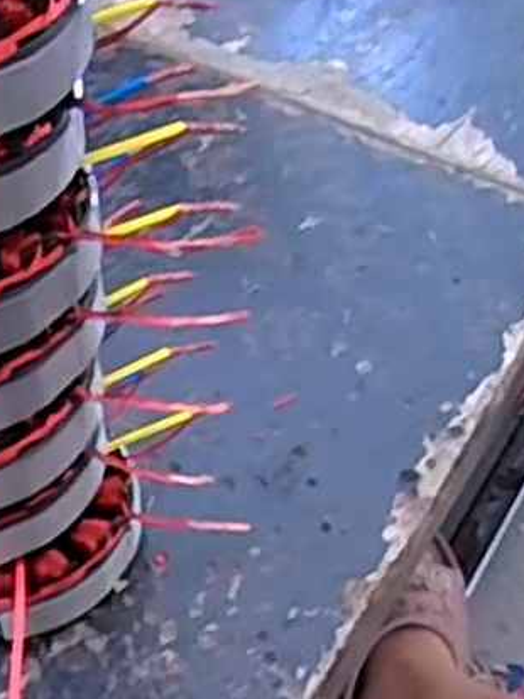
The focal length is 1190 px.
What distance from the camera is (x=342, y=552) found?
1.384 ft

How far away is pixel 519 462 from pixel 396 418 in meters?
0.528

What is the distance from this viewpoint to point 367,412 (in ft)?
1.528

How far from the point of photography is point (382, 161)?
574 mm

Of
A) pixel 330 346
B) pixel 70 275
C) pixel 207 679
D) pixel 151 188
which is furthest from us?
pixel 151 188

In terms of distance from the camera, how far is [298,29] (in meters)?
0.651

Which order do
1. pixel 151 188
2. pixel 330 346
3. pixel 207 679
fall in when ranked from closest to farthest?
pixel 207 679 → pixel 330 346 → pixel 151 188

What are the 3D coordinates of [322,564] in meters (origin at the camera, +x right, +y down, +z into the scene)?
(0.021, 0.076, 0.418)

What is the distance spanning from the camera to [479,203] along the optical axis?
56.1 centimetres

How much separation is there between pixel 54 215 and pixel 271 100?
32.0 centimetres

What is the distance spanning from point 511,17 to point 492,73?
0.227 feet

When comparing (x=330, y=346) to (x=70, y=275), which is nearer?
(x=70, y=275)

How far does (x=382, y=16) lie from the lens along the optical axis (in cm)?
67.1

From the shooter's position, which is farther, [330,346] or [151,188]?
[151,188]

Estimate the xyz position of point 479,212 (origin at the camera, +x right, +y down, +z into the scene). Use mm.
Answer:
(102, -64, 556)

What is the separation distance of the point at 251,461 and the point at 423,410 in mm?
72

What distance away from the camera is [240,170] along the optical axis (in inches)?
22.38

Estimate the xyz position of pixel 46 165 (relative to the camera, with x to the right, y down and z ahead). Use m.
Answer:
(-0.051, -0.044, 0.288)

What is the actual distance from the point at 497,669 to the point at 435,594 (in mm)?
238

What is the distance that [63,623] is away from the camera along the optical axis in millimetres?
397

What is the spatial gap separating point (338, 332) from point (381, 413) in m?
0.050

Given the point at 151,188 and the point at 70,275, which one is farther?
the point at 151,188

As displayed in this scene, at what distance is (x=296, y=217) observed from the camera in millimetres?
549
